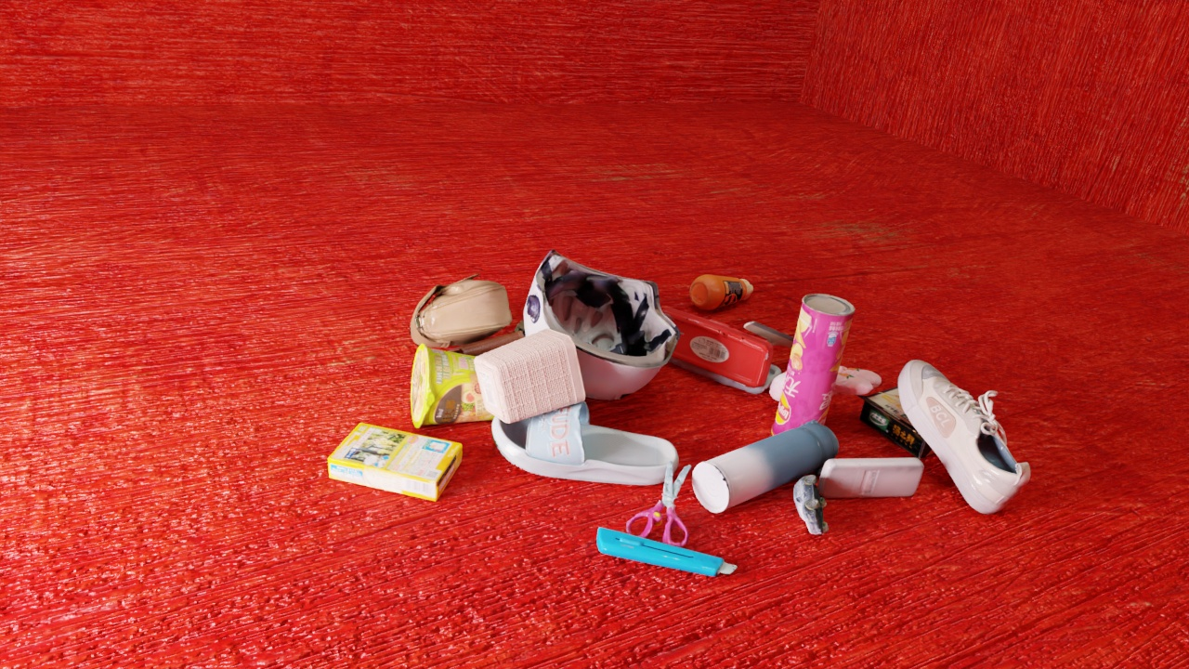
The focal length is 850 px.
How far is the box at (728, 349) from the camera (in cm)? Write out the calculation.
Edges: (663, 306), (779, 372)
Actual size across the line of sight ≈ 21.3 cm
Size in pixels = √((779 - 663)² + (372 - 306)²) = 133 px
Distance = focal length × actual size / size in pixels = 850 × 21.3 / 133 = 136.1 cm
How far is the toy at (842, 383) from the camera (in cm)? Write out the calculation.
Edges: (769, 387), (881, 380)
Actual size across the line of sight ≈ 16.8 cm
Size in pixels = √((881 - 769)² + (387 - 380)²) = 112 px
Distance = focal length × actual size / size in pixels = 850 × 16.8 / 112 = 127.5 cm
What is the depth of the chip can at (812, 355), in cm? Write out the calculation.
Edges: (830, 295), (794, 428)
Actual size across the line of sight ≈ 18.9 cm
Size in pixels = √((830 - 794)² + (428 - 295)²) = 138 px
Distance = focal length × actual size / size in pixels = 850 × 18.9 / 138 = 116.4 cm
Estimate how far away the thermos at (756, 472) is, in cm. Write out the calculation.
Edges: (695, 493), (837, 439)
Actual size across the line of sight ≈ 19.4 cm
Size in pixels = √((837 - 695)² + (493 - 439)²) = 152 px
Distance = focal length × actual size / size in pixels = 850 × 19.4 / 152 = 108.5 cm
